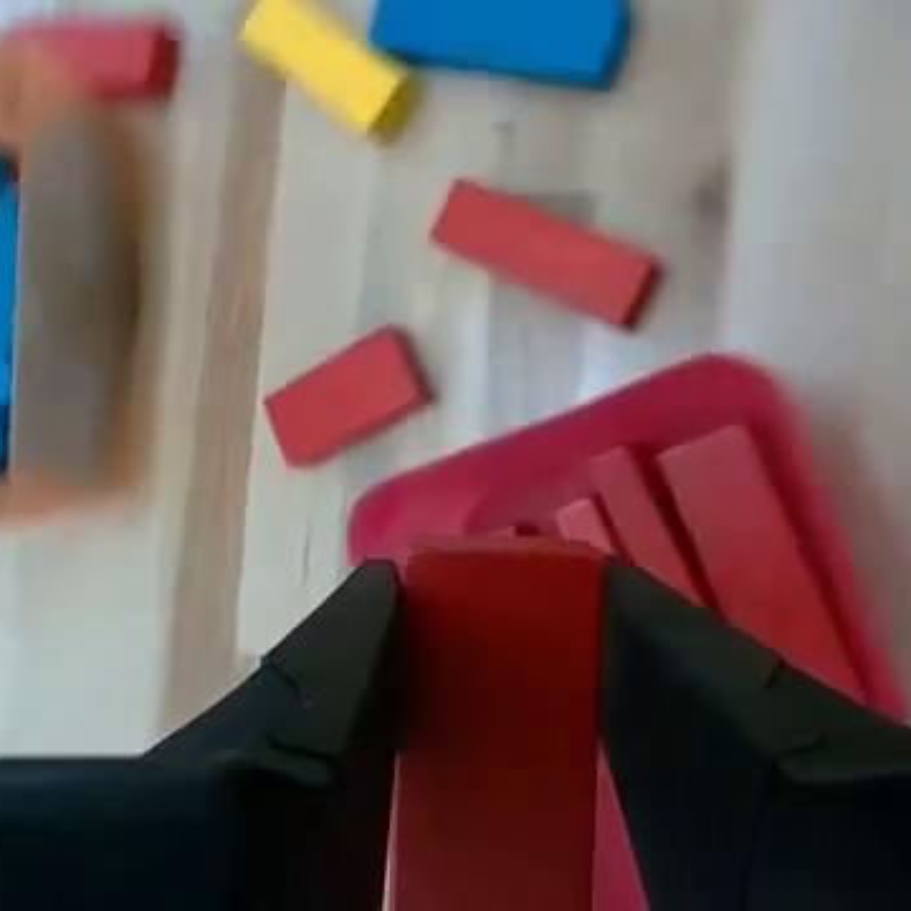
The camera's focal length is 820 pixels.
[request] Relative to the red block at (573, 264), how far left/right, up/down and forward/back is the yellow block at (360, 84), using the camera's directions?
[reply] Left 7.1 centimeters; up 7.2 centimeters; forward 3.0 centimeters
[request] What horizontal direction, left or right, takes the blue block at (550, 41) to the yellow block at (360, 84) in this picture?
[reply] Left
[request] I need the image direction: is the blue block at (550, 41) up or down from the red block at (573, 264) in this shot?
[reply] Up
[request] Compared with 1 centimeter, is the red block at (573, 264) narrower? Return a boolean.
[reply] False
